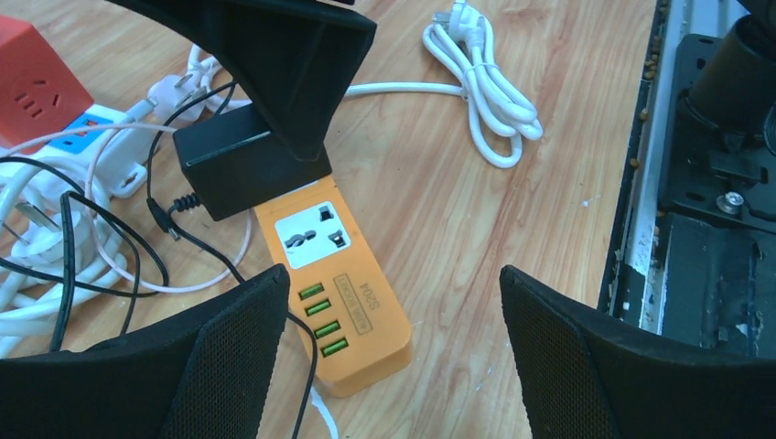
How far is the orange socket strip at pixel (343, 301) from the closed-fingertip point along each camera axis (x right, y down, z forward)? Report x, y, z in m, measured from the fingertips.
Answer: [-0.024, 0.019, 0.044]
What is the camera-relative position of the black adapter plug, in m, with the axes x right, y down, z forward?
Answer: [-0.080, -0.030, 0.206]
